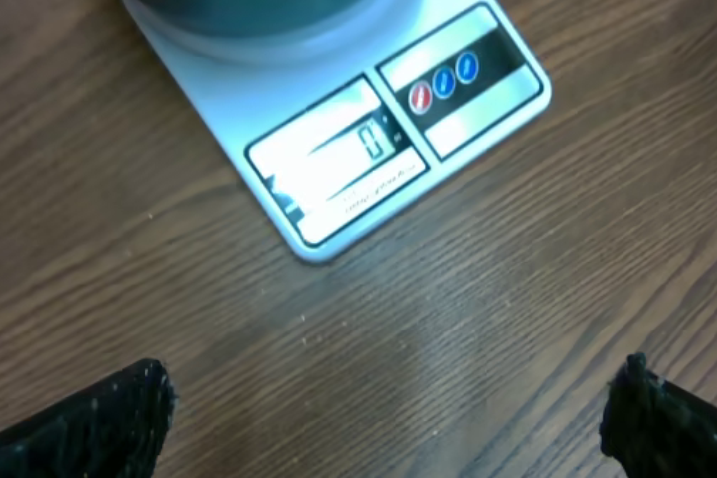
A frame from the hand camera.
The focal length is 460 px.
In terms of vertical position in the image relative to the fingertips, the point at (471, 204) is further up.
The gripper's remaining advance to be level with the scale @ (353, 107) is 14.6 centimeters.
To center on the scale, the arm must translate left.
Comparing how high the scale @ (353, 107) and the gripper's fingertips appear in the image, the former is higher.
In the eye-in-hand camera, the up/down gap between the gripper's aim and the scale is 2.6 centimeters up.
